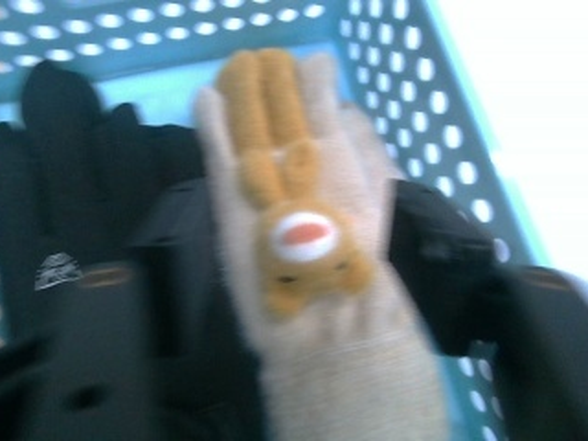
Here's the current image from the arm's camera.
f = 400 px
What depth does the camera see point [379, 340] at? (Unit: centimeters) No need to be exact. 15
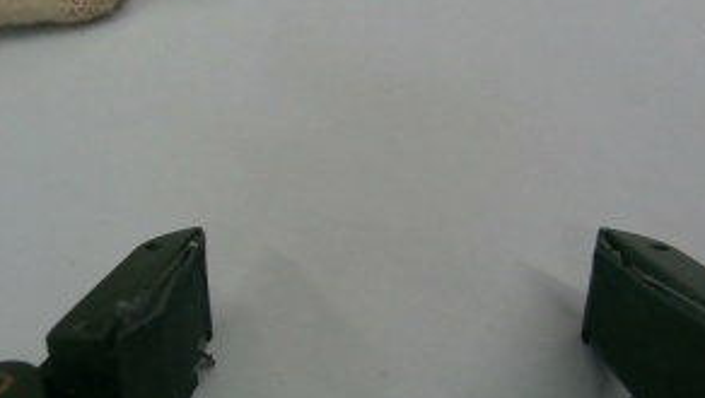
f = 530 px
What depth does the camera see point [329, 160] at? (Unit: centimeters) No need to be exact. 13
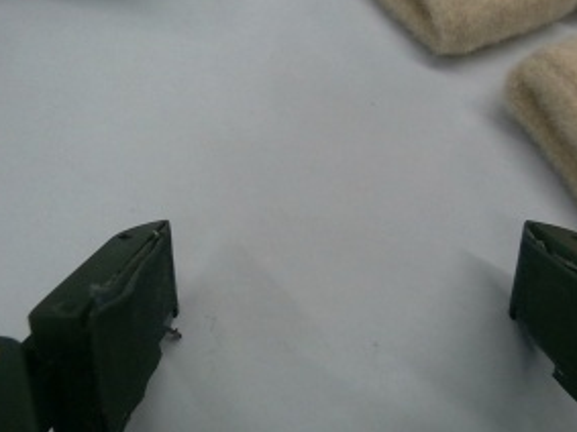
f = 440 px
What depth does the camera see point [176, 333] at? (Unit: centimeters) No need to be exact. 10
